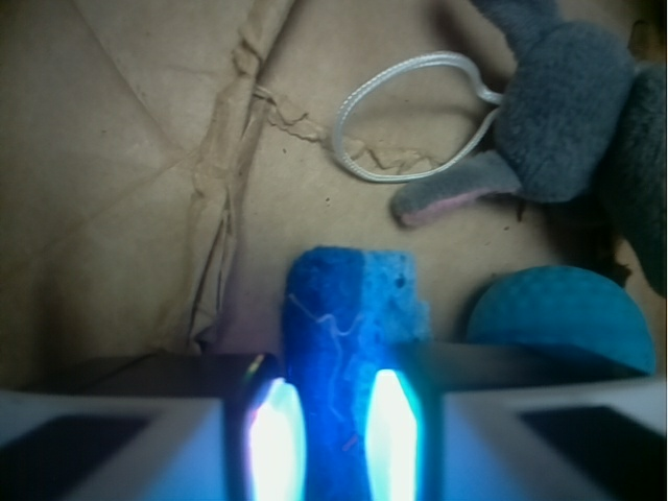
[request] Along the viewing direction, how far away is the surface at (581, 308)? [centimeters]
[reply] 6.5 cm
[request] What distance is the surface at (428, 118) from the camera at? [centimeters]
[reply] 8.0 cm
[request] Between the surface at (112, 300) and the surface at (91, 152), how far is it? [centimeters]
[reply] 2.9 cm
[request] I'd like the distance from the camera to the surface at (432, 95). [centimeters]
[reply] 7.9 cm
[request] What's the z-distance of the surface at (91, 152) from the camera? [centimeters]
[reply] 6.4 cm
[request] How far would I have to move to get from the surface at (428, 118) to the surface at (432, 95) in a straight line? [centimeters]
[reply] 0.5 cm
[request] What's the camera depth reading for the surface at (112, 300)? [centimeters]
[reply] 6.8 cm
[request] What's the depth to the surface at (492, 56)? [centimeters]
[reply] 8.0 cm
